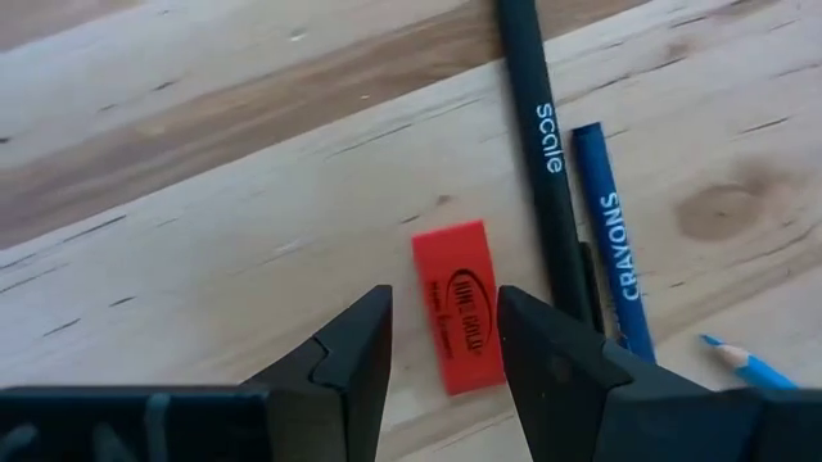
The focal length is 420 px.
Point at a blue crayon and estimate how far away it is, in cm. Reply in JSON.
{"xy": [610, 244], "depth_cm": 11.5}
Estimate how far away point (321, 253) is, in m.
0.112
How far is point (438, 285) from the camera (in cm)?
11.4
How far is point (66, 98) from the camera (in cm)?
10.2
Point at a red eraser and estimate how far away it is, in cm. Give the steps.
Position in the image: (457, 308)
Opposite edges: (445, 227), (482, 387)
Apparent size = sqrt((482 - 445)^2 + (387 - 227)^2) = 164 px
Physical size: about 4.7 cm
Distance from the camera = focal length * physical size / apparent size = 420 * 4.7 / 164 = 12.0 cm
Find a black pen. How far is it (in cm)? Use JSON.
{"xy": [540, 153], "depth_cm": 11.0}
